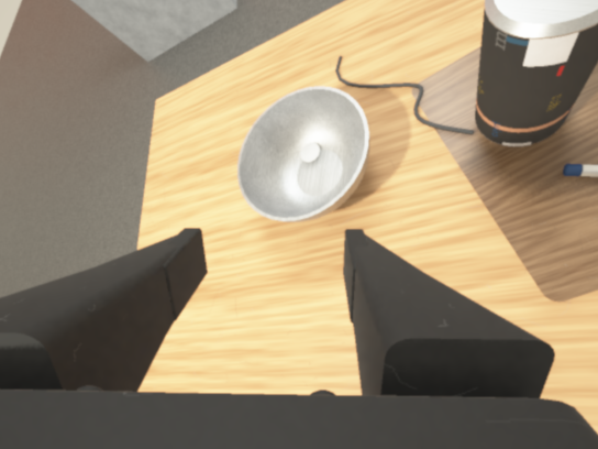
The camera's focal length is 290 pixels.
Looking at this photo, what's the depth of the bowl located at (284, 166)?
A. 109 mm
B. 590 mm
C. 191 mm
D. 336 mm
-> D
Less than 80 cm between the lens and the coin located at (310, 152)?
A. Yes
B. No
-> A
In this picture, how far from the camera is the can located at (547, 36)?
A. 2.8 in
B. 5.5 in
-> B
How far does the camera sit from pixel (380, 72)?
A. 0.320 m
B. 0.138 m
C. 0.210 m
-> A
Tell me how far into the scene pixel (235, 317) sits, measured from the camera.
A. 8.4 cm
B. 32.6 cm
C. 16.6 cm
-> B
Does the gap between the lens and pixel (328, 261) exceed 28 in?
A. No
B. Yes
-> A
